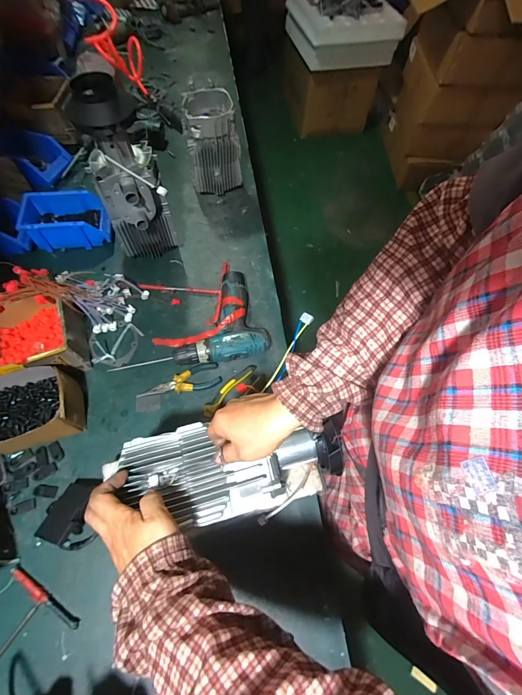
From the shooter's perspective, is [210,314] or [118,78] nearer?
[210,314]

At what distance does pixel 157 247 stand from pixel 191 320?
0.20 m

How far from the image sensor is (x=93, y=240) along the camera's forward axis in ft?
2.45

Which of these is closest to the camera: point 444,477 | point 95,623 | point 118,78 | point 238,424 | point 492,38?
point 444,477

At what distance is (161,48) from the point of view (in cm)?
124.9

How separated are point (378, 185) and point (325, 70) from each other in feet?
2.45

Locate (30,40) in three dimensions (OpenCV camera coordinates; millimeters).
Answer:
(-758, -1012, 1021)

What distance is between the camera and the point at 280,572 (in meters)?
0.51

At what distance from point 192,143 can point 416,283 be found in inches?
27.02

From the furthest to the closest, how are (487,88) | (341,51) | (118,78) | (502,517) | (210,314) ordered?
(341,51) > (487,88) > (118,78) > (210,314) > (502,517)

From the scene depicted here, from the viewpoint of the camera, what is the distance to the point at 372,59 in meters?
1.86

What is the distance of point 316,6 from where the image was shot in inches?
67.54

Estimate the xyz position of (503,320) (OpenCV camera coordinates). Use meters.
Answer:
(0.115, -0.013, 0.146)

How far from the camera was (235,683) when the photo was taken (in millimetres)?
217

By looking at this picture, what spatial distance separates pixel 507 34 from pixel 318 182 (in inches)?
42.38

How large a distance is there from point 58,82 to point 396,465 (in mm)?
1259

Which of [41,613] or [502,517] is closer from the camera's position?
[502,517]

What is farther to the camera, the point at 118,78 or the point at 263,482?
the point at 118,78

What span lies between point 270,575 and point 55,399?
0.47 m

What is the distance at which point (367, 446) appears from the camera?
0.34m

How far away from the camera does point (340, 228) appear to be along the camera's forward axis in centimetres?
189.1

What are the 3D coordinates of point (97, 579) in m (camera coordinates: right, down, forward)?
(-0.250, 0.356, 0.476)

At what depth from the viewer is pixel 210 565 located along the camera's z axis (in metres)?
0.32
